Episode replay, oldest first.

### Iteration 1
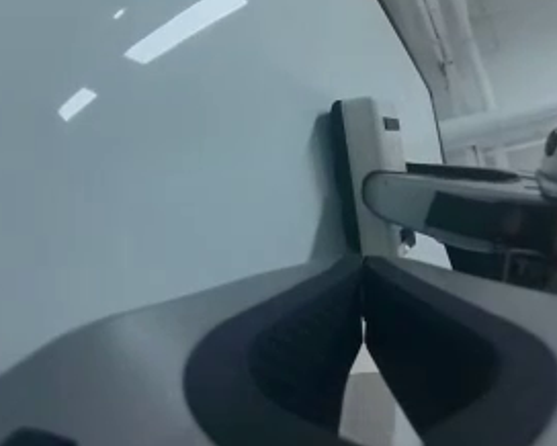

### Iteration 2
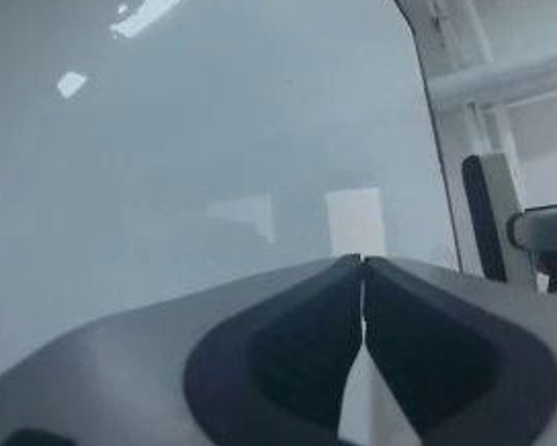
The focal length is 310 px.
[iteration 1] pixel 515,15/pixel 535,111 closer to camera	pixel 535,111
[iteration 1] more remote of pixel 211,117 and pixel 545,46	pixel 545,46
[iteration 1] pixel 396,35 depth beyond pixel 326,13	0.7 ft
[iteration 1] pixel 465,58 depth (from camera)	6.2 ft
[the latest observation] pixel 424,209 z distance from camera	1.3 ft
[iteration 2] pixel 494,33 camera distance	5.1 ft
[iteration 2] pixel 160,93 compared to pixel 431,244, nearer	pixel 160,93
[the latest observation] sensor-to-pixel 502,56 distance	5.1 ft
